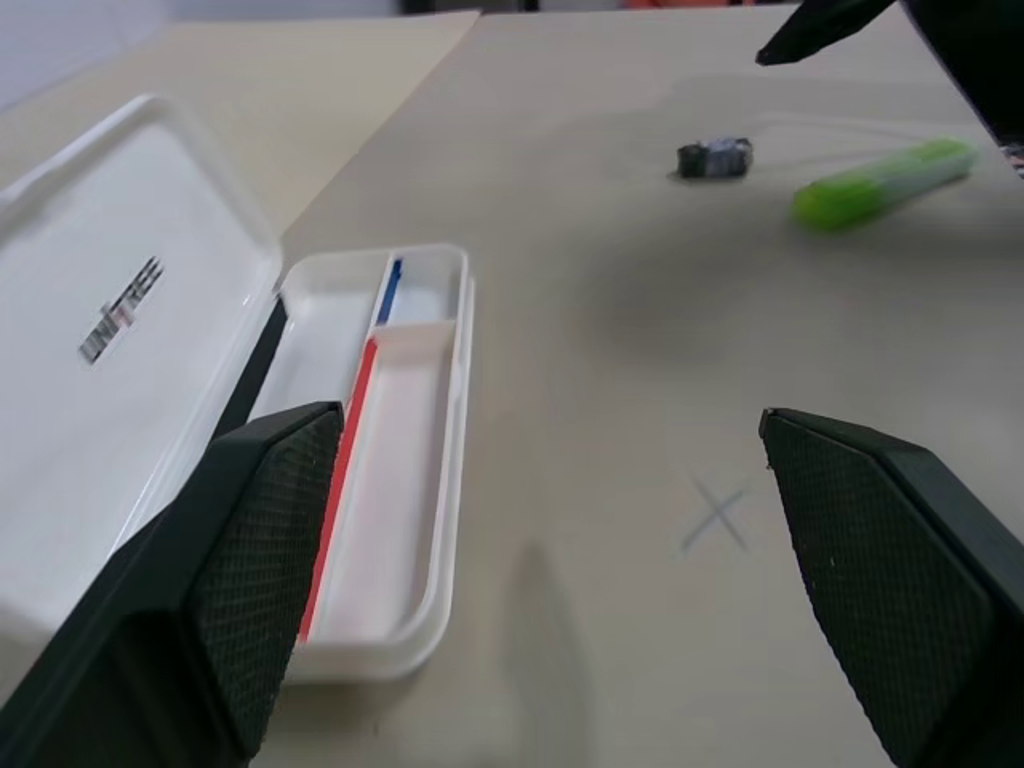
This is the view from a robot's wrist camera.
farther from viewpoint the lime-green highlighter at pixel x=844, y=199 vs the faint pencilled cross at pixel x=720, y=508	the lime-green highlighter
